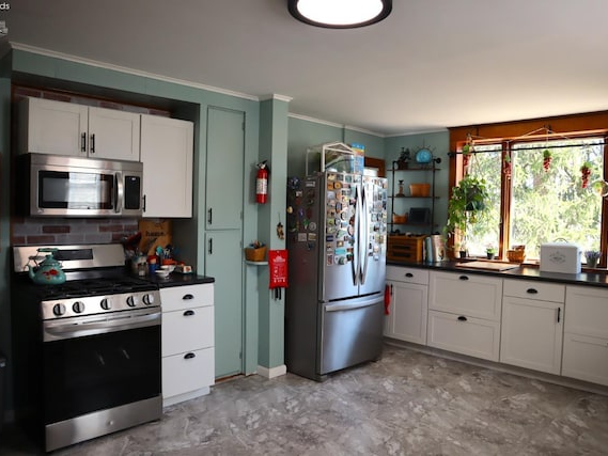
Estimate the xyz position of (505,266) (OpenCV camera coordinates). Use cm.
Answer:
(195, 37, 453)

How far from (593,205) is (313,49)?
3.18 metres

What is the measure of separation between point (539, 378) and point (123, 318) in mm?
3370

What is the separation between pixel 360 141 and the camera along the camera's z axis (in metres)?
5.38

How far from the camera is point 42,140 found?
116 inches

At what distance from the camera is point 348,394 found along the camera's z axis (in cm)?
362

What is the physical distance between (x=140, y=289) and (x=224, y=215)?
40.4 inches

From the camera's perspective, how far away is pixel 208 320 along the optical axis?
136 inches

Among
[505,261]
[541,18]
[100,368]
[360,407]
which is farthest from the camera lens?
[505,261]

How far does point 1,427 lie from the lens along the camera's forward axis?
2.59 metres

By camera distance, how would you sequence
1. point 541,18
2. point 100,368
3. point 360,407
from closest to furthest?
point 541,18 < point 100,368 < point 360,407

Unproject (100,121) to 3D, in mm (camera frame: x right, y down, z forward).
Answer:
(-1367, -720, 3189)

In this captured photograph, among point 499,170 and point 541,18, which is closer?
point 541,18

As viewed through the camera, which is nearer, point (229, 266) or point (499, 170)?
point (229, 266)

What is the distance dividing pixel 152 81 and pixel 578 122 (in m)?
3.75

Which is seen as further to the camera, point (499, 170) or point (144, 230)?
point (499, 170)

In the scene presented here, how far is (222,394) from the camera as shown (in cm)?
357

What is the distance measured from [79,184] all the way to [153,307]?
91 cm

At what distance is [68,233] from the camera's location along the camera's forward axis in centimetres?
335

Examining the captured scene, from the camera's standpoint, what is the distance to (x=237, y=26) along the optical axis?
2434 mm

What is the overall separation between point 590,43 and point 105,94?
309cm

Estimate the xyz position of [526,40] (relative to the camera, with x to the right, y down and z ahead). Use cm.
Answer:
(119, -100, 250)

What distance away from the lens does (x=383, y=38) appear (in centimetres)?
254
